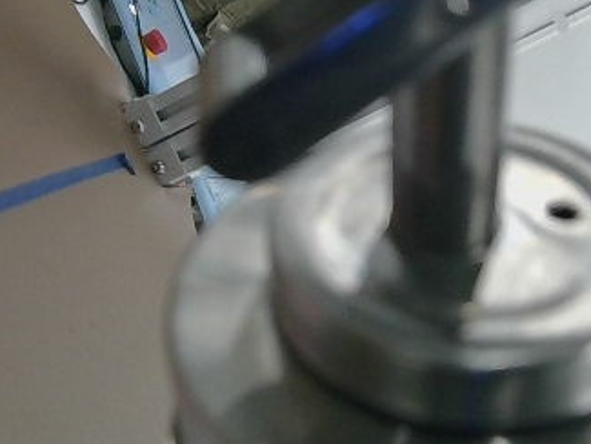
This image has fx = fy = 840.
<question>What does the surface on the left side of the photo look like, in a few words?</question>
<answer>A plain, tan-brown flat surface</answer>
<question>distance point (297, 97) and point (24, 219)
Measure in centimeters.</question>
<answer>roughly 36.4 cm</answer>
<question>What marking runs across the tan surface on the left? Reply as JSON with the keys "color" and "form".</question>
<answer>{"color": "blue", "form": "strip"}</answer>
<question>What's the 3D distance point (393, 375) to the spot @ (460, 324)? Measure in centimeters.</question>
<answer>roughly 1.1 cm</answer>
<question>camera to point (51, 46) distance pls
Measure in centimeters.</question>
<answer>roughly 56.3 cm</answer>
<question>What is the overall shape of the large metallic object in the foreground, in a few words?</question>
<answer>Round, like a cylinder</answer>
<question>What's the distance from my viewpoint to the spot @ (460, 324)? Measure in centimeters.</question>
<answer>roughly 11.4 cm</answer>
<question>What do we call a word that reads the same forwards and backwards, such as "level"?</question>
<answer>A word that reads the same in both directions is called a palindrome.</answer>
